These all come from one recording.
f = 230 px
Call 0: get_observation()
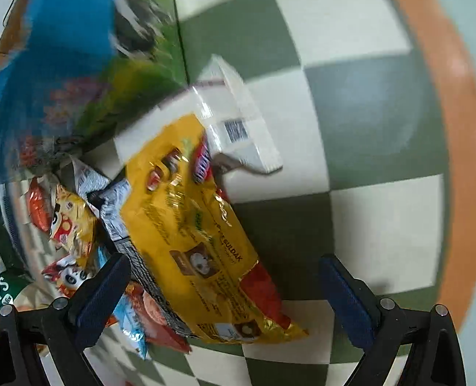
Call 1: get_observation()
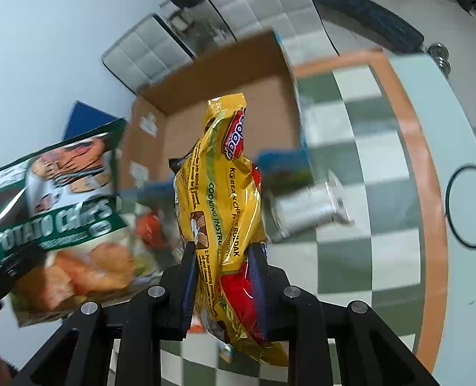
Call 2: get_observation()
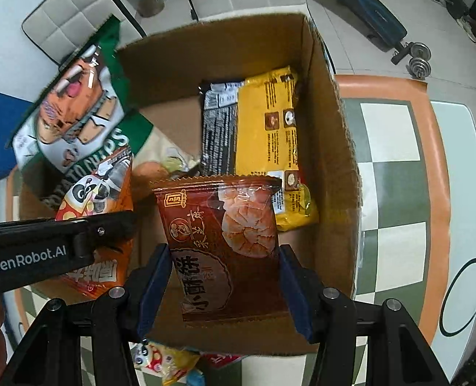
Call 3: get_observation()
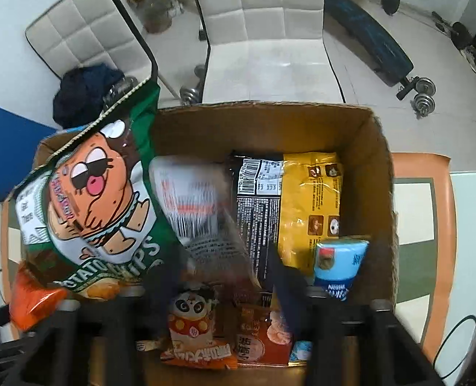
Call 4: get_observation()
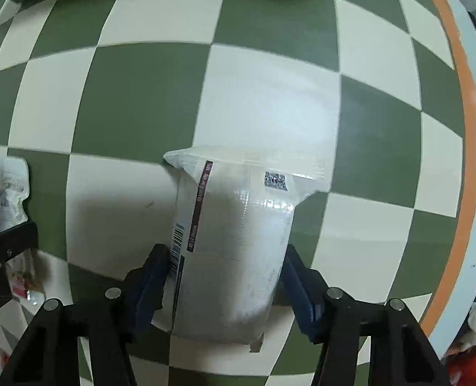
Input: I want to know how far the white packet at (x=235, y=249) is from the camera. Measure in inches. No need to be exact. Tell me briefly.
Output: Looks like 3 inches.
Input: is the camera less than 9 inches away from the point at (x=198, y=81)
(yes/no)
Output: Yes.
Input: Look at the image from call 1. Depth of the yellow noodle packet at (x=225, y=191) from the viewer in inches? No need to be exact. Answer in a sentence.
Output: It's 4 inches away.
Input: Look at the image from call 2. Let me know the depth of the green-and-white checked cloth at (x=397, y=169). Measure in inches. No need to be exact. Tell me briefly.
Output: 9 inches.
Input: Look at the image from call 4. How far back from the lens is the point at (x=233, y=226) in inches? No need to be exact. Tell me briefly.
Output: 3 inches, roughly.
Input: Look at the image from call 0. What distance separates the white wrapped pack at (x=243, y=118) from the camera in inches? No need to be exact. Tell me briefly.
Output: Maybe 5 inches.
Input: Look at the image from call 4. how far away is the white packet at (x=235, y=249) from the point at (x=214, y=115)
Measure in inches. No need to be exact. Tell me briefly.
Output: About 2 inches apart.
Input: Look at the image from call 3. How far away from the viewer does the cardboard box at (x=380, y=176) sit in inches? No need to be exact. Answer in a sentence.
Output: I'd estimate 5 inches.
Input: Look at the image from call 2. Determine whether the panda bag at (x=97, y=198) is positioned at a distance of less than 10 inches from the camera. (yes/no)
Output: Yes.
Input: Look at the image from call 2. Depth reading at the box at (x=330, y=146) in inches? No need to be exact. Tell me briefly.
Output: Estimated at 6 inches.
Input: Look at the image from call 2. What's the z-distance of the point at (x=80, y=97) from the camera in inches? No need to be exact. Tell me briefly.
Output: Maybe 5 inches.
